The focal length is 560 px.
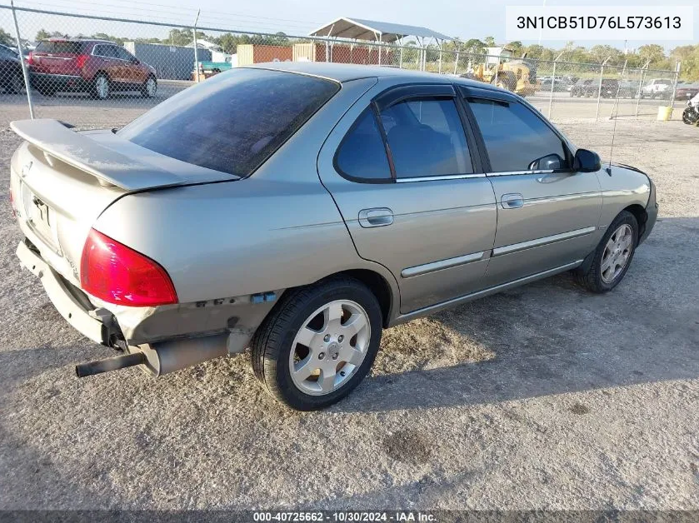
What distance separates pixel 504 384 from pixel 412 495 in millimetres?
1091

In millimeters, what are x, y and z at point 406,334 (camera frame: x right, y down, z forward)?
(379, 481, 3712)

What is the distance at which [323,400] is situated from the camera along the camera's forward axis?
285cm

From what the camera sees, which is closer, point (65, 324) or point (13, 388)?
point (13, 388)

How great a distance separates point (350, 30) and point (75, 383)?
1030 inches

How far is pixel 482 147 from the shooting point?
334 cm

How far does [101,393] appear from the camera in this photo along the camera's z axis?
114 inches

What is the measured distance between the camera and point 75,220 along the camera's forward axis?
2239 mm

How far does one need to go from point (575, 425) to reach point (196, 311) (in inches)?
78.2

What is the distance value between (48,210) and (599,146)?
12790 mm

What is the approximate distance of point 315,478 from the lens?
2418mm

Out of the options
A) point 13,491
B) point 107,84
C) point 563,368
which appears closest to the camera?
point 13,491

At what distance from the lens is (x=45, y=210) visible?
254 centimetres

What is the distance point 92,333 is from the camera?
2325 mm

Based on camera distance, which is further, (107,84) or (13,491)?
(107,84)

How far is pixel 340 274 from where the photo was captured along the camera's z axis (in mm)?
2727

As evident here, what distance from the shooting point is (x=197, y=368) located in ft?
10.3

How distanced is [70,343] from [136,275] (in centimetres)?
153

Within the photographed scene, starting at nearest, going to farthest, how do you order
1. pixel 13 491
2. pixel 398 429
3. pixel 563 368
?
pixel 13 491 → pixel 398 429 → pixel 563 368

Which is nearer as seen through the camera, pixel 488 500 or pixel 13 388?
pixel 488 500

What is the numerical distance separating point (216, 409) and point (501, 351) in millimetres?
1814

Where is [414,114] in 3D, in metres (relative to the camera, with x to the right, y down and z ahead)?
(0.36, -0.81, 3.09)

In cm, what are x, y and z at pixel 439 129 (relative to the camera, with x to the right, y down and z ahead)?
(51, -75, 319)
